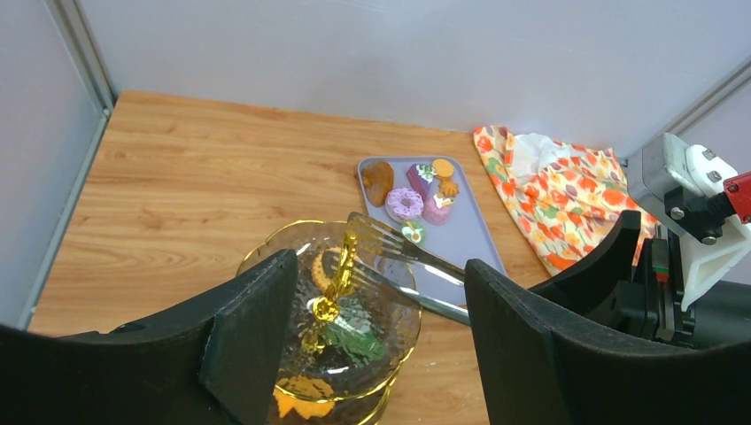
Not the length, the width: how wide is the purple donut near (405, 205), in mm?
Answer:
67 mm
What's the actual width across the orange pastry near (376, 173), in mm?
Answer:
54 mm
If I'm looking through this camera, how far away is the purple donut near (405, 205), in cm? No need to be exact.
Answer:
68 cm
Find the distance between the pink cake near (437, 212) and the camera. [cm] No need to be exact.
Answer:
68 cm
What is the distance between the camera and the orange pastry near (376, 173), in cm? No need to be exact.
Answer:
71 cm
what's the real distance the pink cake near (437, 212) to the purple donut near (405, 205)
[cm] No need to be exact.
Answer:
6 cm
